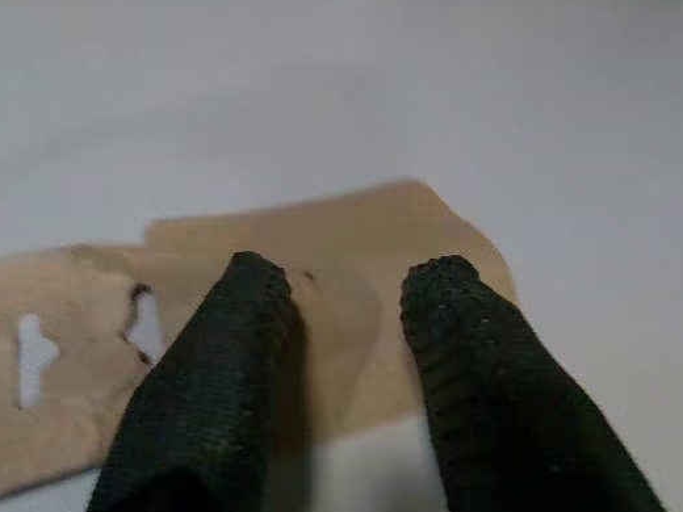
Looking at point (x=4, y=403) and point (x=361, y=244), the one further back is point (x=361, y=244).
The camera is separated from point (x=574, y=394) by 2.6 in.
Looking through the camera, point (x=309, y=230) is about 5.4 in away.
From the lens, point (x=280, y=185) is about 6.0 in away.
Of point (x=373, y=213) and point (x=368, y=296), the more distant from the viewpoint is point (x=373, y=213).
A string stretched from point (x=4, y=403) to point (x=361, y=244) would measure 3.3 in.
